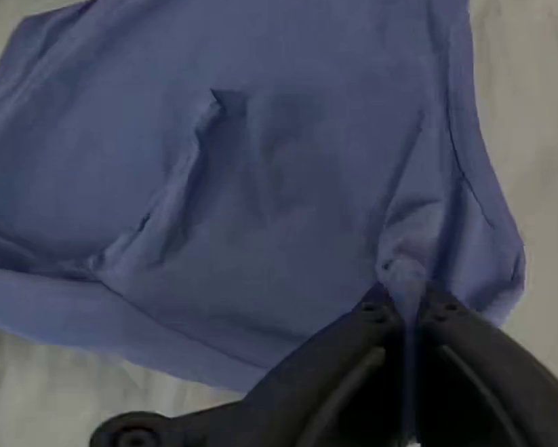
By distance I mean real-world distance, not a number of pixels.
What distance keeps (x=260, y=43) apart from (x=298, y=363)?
0.22 metres

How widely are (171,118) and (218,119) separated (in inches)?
1.40

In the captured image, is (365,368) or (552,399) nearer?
(552,399)

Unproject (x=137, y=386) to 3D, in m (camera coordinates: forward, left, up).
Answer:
(0.234, 0.095, -0.105)

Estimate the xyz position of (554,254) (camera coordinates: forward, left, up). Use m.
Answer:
(0.169, -0.142, -0.024)

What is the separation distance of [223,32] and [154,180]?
4.42 inches

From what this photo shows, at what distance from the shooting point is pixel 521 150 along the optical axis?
0.632ft

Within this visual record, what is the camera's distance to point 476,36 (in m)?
0.23

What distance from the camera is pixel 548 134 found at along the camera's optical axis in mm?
188

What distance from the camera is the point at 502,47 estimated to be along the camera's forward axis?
219 millimetres

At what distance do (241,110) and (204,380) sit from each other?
0.504 feet

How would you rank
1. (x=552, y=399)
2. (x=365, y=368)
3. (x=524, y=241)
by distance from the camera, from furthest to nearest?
1. (x=524, y=241)
2. (x=365, y=368)
3. (x=552, y=399)

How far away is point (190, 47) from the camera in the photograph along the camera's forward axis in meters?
0.26

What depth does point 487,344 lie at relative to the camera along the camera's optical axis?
2.87 inches

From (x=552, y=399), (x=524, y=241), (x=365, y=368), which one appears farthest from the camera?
(x=524, y=241)

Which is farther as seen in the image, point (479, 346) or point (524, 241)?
point (524, 241)

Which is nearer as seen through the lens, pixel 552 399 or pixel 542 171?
pixel 552 399

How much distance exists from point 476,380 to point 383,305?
0.03 m

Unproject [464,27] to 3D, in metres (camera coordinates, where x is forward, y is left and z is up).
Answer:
(0.224, -0.127, 0.137)

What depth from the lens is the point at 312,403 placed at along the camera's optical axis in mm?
69

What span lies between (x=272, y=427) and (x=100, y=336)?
192 millimetres

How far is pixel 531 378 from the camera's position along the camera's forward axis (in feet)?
0.20

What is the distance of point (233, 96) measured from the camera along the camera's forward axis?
0.23m
